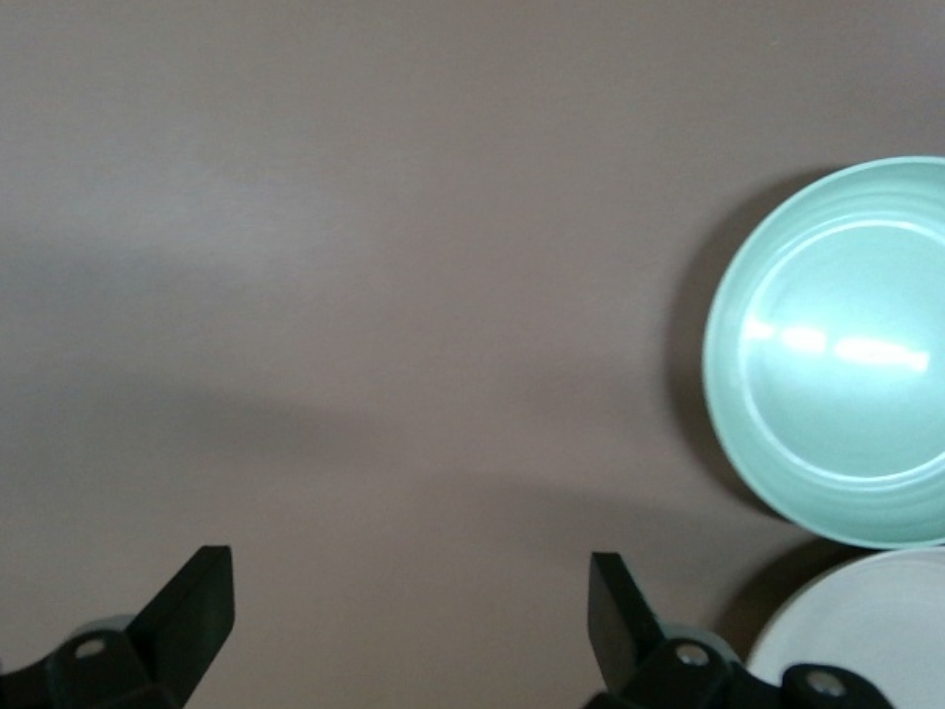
Measured left/right from the fingertips, the beige plate at 867,642 sits 24.1 cm to the right.
The distance from the fingertips to the mint-green plate at 836,355 is 27.6 cm.
The forward offset of the beige plate at 867,642 from the gripper's fingertips along the approach axis is 15.9 cm.
Per the wrist feed, pointing the jaws at the beige plate at 867,642 needs a move down.
